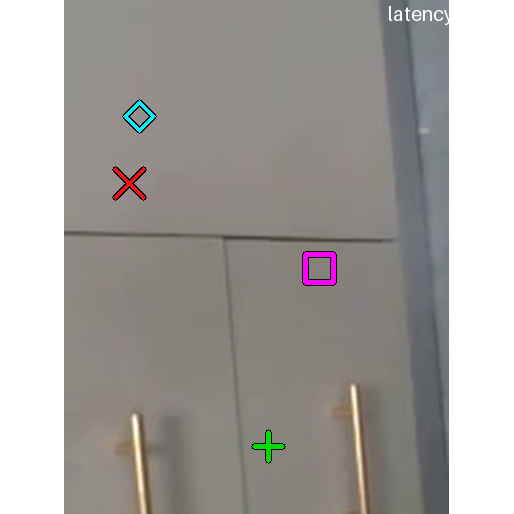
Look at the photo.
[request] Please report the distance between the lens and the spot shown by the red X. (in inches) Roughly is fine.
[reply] about 27 inches
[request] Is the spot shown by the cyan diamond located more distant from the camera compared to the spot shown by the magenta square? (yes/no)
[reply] no
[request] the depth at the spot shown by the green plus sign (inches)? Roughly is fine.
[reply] about 29 inches
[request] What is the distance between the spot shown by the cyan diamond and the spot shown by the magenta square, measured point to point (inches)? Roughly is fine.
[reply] about 9 inches
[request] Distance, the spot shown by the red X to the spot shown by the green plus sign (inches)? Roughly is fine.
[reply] about 10 inches
